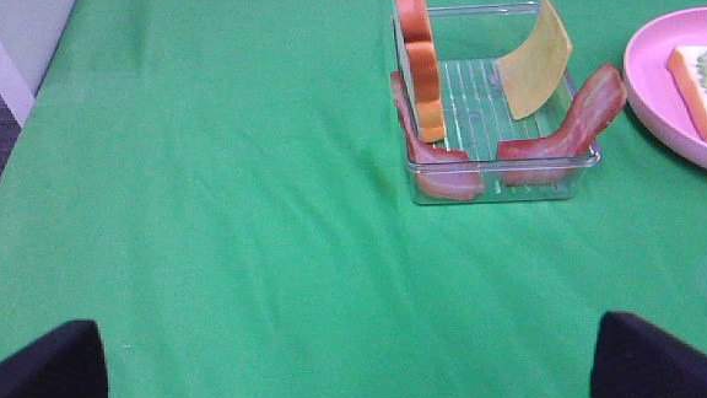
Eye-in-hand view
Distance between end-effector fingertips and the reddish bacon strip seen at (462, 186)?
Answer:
~33.6 centimetres
